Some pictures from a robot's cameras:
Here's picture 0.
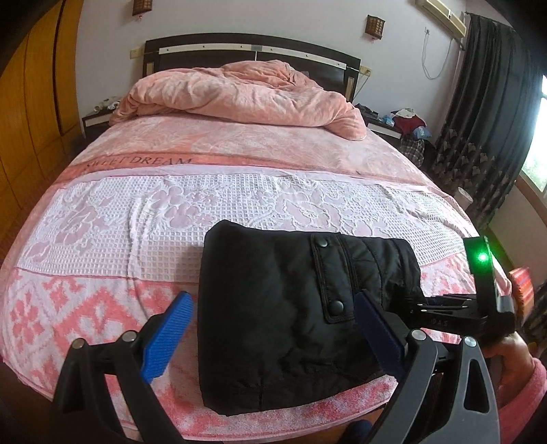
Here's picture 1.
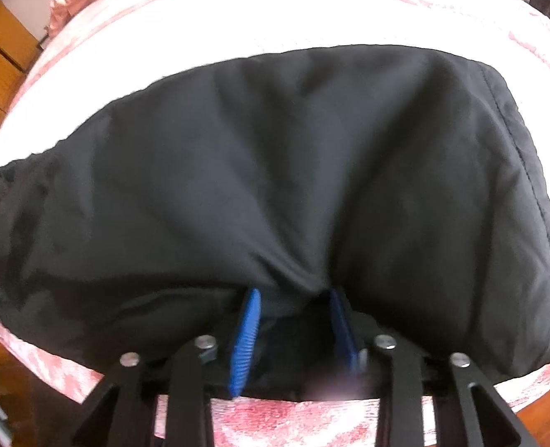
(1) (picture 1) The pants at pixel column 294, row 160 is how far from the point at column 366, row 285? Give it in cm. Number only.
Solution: 6.2
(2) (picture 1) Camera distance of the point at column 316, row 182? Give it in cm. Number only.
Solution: 10.7
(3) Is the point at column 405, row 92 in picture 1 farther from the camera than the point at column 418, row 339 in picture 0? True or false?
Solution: True.
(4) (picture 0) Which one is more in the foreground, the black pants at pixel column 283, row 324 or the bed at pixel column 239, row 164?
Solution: black pants
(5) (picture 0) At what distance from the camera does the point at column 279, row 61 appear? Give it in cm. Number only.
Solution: 116.7
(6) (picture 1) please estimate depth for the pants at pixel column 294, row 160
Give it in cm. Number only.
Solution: 10.7
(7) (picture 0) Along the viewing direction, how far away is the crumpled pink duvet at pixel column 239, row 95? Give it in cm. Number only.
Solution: 78.0
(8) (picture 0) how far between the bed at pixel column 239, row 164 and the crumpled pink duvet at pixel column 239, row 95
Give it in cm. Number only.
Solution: 46.2
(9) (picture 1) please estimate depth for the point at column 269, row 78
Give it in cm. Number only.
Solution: 11.0
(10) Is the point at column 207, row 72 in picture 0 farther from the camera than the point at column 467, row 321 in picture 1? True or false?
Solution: True.
